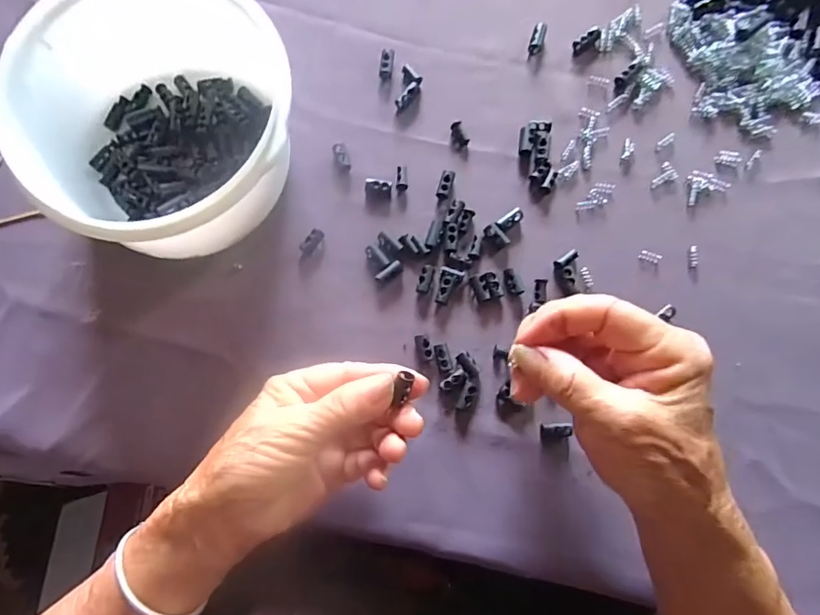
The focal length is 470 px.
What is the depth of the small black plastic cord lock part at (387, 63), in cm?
33.3
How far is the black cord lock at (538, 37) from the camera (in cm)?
33.3
